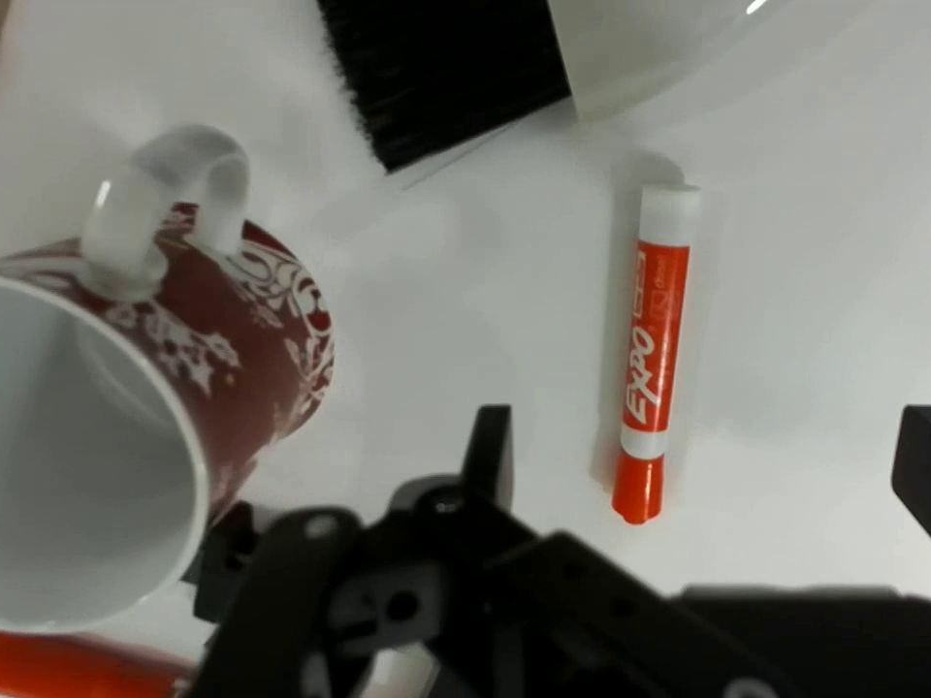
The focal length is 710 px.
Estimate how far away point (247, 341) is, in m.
0.192
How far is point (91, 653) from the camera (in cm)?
29.3
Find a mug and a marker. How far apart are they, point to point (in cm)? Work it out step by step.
Mug: pixel (243, 360), depth ≈ 18.7 cm
Marker: pixel (658, 340), depth ≈ 23.0 cm
Offset in the image plane ≈ 11.5 cm
Depth offset = 23.0 − 18.7 = 4.3 cm
Distance = √(offset in the image plane² + depth offset²) = √(11.5² + 4.3²) = 12.3 cm
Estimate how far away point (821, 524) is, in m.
0.272
